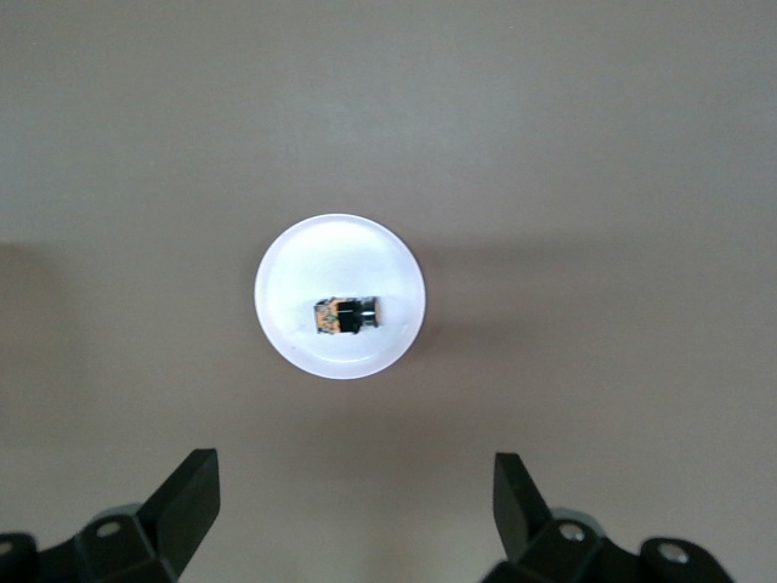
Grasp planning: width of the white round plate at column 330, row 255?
Close to 18.4 cm.
